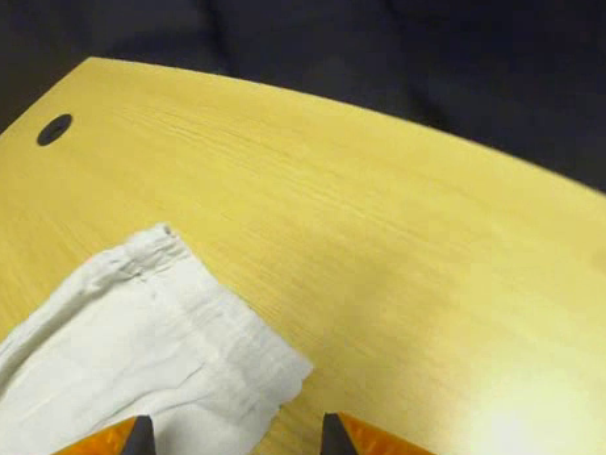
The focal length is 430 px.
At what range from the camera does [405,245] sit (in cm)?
23.4

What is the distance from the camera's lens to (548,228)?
0.721ft

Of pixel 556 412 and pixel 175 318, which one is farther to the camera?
pixel 175 318

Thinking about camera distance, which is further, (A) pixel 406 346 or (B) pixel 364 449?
(A) pixel 406 346

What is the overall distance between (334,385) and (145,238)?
16.2cm

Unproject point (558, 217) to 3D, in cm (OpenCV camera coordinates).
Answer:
(15.6, -0.8, 22.3)

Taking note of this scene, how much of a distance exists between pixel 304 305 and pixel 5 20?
0.500 metres

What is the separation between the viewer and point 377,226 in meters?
0.247

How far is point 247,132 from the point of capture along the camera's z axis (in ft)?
1.106

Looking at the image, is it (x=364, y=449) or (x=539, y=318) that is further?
(x=539, y=318)

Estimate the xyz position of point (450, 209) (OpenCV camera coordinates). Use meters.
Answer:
(0.089, -0.012, 0.244)

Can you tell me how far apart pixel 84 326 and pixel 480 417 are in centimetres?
22.6

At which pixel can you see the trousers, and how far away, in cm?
[126, 364], 20.4 cm

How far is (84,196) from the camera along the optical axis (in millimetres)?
326

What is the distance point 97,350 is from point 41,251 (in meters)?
0.137

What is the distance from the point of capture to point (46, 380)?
20.4 cm

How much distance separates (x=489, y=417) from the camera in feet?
0.524

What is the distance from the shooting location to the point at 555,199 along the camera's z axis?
0.761ft
